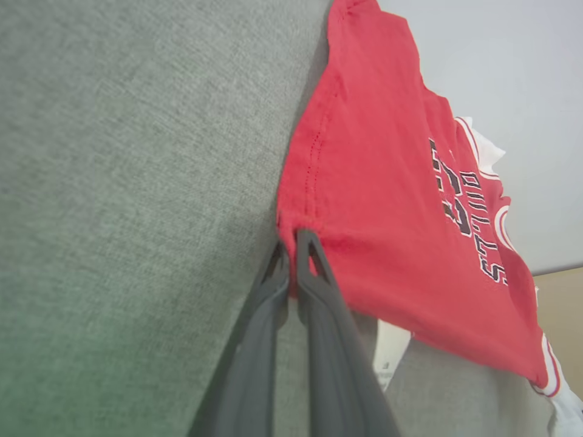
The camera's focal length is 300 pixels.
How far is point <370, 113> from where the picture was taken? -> 19.8cm
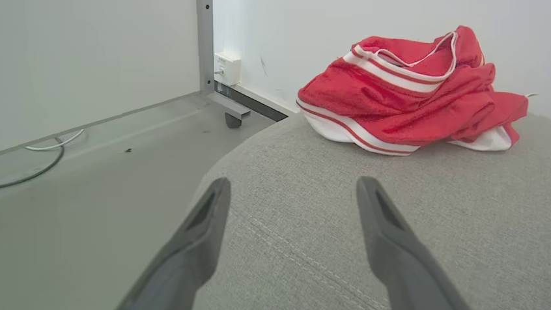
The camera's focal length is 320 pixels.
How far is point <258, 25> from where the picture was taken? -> 97.0cm
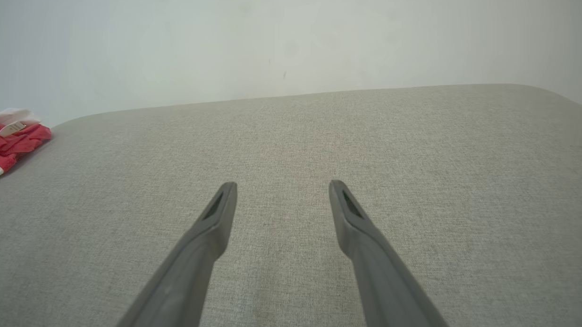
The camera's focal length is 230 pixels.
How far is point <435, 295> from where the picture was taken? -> 13.5cm
